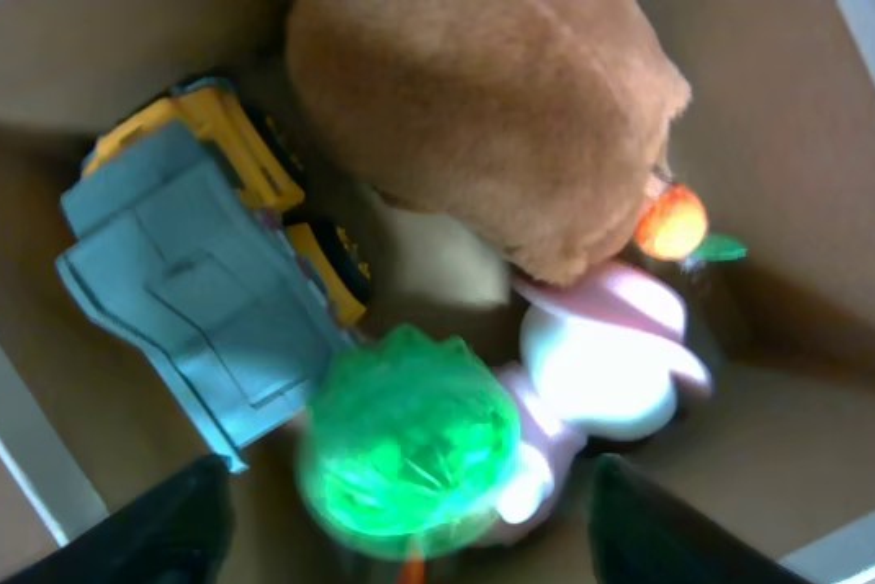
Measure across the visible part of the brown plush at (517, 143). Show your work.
Real size: about 9.0 cm
Edges: (318, 143), (666, 143)
Size in the image = 666 - 318 = 348 px
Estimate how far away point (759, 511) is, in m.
0.128
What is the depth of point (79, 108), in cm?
14.6
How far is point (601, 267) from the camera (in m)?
0.156
